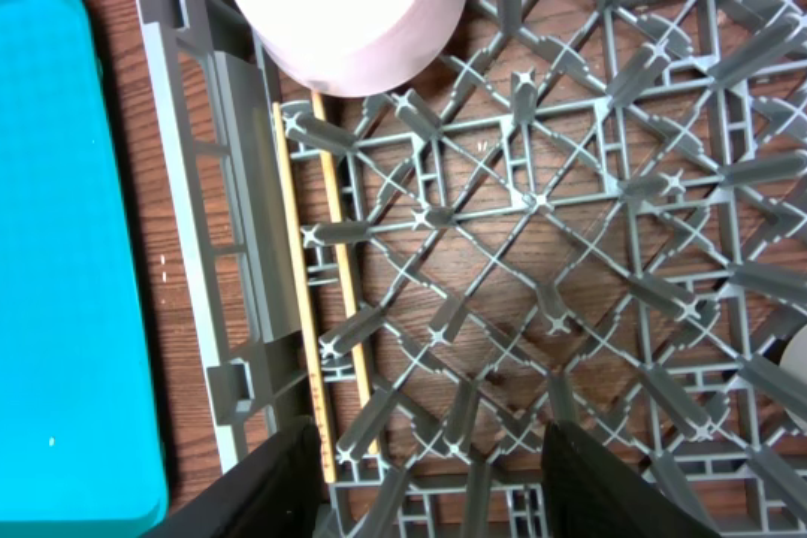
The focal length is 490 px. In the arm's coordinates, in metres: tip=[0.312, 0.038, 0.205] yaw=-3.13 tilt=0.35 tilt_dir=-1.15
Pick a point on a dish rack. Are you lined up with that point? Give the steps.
Dish rack: pixel (785, 127)
Spot straight below the gripper: (481, 287)
Offset right in the picture ≈ 0.155 m
Offset up in the picture ≈ 0.090 m
Picture right, in the arm's axes = (cos(yaw), sin(yaw)) = (cos(-3.13), sin(-3.13)) = (-1.000, -0.012)
Picture up, in the arm's axes = (-sin(yaw), cos(yaw)) = (0.012, -1.000)
Move = offset right * picture right + offset up * picture up = 0.155 * (-1.000, -0.012) + 0.090 * (0.012, -1.000) = (-0.154, -0.092) m
Target = tip + move = (0.312, 0.038) + (-0.154, -0.092) = (0.158, -0.054) m
Distance to move = sqrt((-0.154)^2 + (-0.092)^2) = 0.179 m
Lined up (within 0.02 m)? 0.179 >= 0.02, so no
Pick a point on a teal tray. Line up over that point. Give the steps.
Teal tray: pixel (62, 475)
Spot straight below the gripper: (481, 287)
Offset right in the picture ≈ -0.322 m
Offset up in the picture ≈ -0.156 m
Picture right, in the arm's axes = (cos(yaw), sin(yaw)) = (cos(-3.13), sin(-3.13)) = (-1.000, -0.012)
Picture up, in the arm's axes = (-sin(yaw), cos(yaw)) = (0.012, -1.000)
Move = offset right * picture right + offset up * picture up = -0.322 * (-1.000, -0.012) + (-0.156) * (0.012, -1.000) = (0.320, 0.160) m
Target = tip + move = (0.312, 0.038) + (0.320, 0.160) = (0.632, 0.198) m
Distance to move = sqrt(0.320^2 + 0.160^2) = 0.358 m
Lined up to begin with (within 0.02 m)? 0.358 >= 0.02, so no
